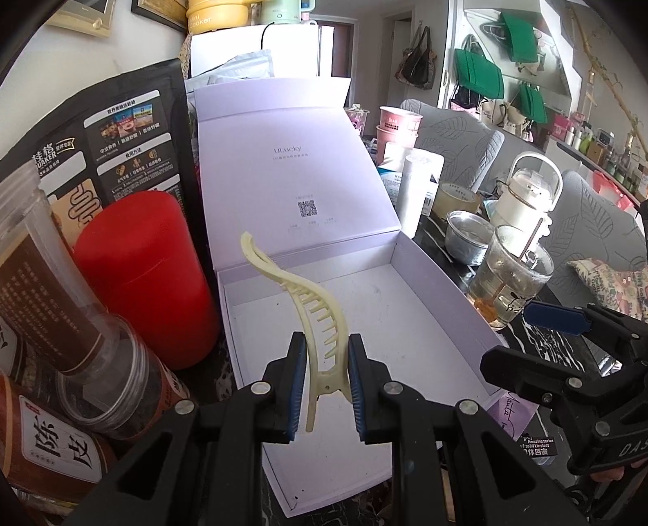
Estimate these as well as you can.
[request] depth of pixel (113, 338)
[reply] about 0.10 metres
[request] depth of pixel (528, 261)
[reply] about 0.23 metres
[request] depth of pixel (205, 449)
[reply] about 0.06 metres
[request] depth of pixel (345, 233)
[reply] about 0.28 metres
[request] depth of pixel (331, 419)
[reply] about 0.18 metres
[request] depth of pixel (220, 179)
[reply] about 0.26 metres
